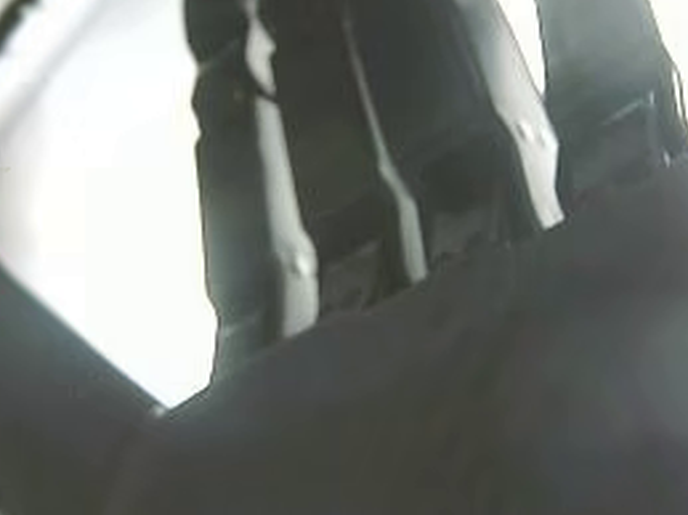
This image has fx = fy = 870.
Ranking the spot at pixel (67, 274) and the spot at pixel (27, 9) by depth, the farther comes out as the spot at pixel (67, 274).
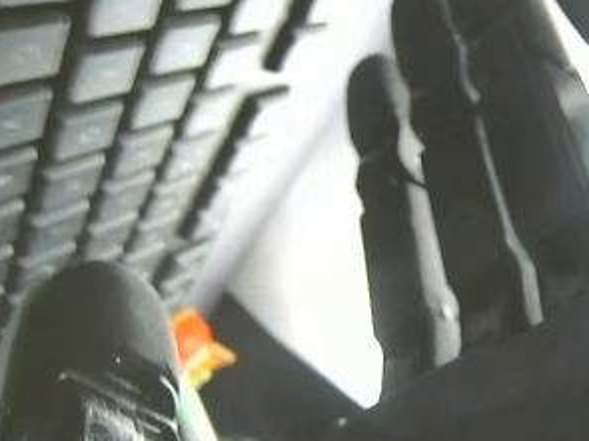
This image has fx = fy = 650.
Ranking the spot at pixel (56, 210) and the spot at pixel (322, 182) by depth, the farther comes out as the spot at pixel (322, 182).
